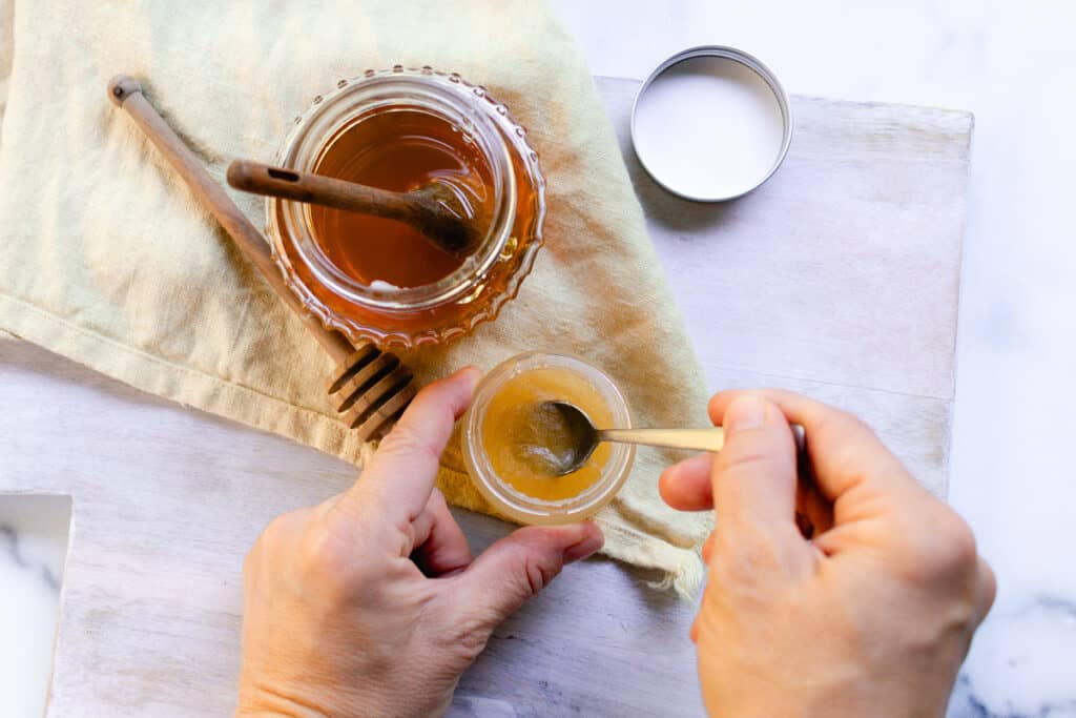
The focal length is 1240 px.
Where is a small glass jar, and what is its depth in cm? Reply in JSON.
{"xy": [461, 283], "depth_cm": 39.2}
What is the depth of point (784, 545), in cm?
35.7
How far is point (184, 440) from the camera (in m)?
0.475
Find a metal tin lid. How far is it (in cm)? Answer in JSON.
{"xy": [711, 124], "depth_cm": 47.5}
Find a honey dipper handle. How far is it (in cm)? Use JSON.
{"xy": [219, 206], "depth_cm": 44.3}
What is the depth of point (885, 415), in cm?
47.2
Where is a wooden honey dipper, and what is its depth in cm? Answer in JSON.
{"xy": [357, 365], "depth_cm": 43.3}
